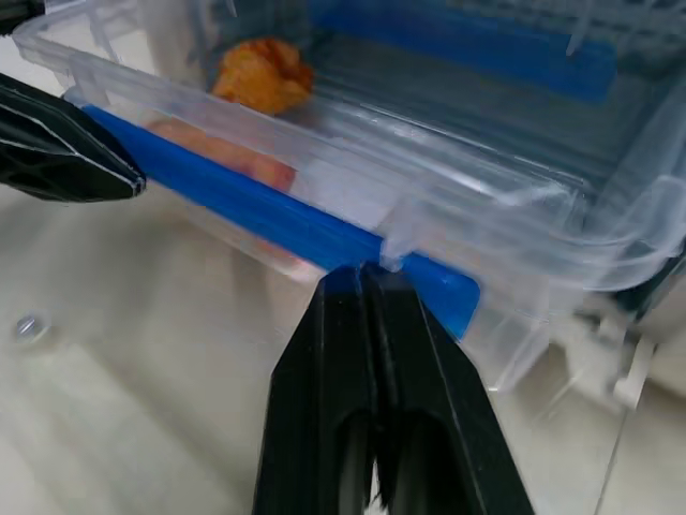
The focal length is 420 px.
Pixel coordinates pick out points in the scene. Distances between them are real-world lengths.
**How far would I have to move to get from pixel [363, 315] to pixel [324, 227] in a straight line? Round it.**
0.04 m

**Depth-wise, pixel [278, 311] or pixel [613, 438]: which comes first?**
Pixel [613, 438]

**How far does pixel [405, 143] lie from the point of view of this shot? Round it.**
0.25 m

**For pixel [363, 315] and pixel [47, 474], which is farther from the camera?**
Pixel [47, 474]

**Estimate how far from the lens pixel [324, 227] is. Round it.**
0.11 m

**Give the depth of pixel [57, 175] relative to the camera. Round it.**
0.13 m

